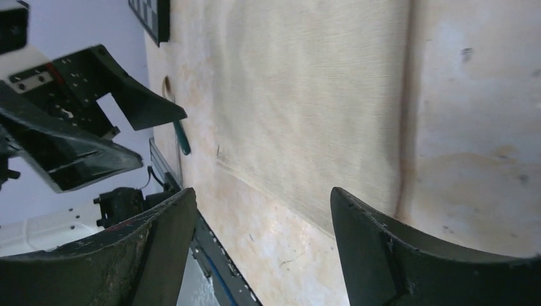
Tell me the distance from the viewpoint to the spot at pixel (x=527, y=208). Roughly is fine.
109 millimeters

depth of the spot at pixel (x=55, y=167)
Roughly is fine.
235 millimeters

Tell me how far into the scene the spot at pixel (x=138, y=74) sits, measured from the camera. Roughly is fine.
748 millimeters

